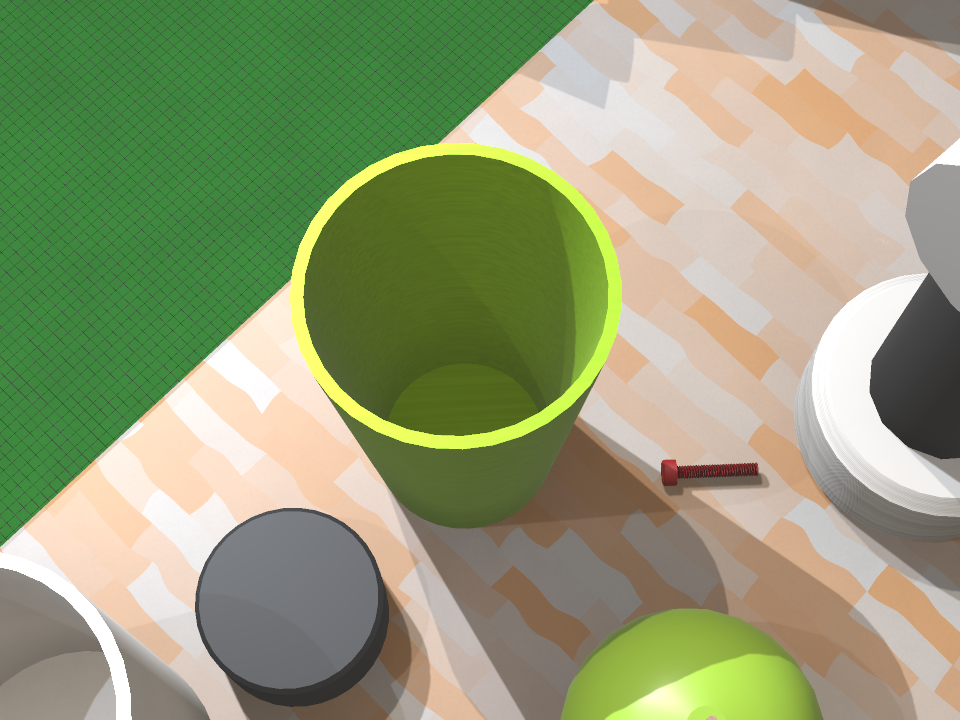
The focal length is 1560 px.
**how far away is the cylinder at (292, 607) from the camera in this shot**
About 41 cm.

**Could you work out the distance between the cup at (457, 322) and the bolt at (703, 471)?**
Close to 8 cm.

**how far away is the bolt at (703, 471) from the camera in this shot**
The depth is 45 cm.

